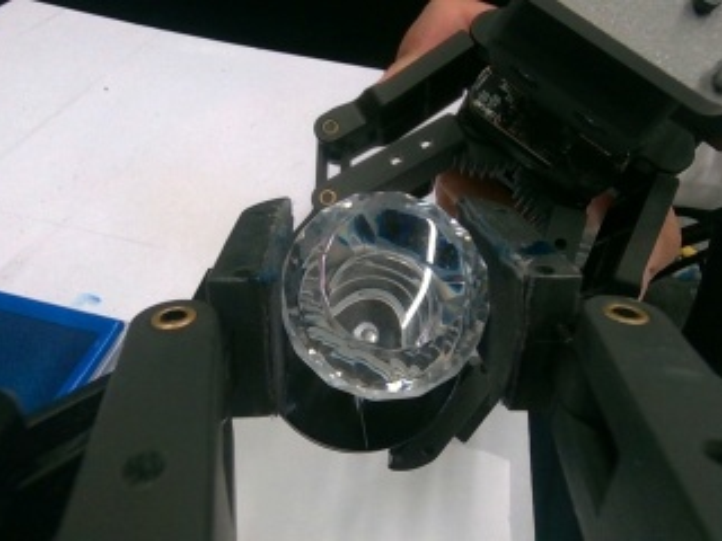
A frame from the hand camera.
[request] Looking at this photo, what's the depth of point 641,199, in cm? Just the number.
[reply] 13.6
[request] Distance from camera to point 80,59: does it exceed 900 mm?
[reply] No.
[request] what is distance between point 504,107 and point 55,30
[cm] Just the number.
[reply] 47.7
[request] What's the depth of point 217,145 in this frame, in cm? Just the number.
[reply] 35.2
